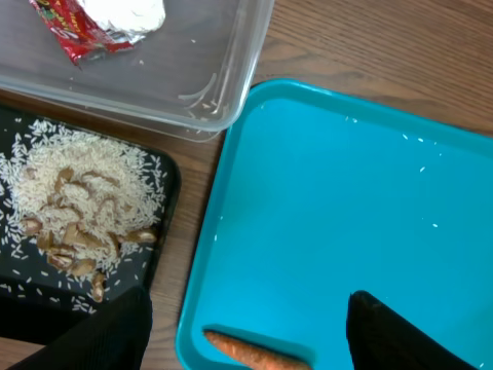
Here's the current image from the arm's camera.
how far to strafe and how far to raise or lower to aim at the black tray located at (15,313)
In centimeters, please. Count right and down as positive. (-21.7, 16.9)
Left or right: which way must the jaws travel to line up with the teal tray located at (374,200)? right
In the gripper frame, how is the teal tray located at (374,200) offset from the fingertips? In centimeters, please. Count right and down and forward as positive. (12.2, 8.6, 21.9)
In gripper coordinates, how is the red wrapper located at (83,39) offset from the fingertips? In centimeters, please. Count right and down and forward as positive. (-11.9, -6.2, 18.8)
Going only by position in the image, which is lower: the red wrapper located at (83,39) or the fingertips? the fingertips
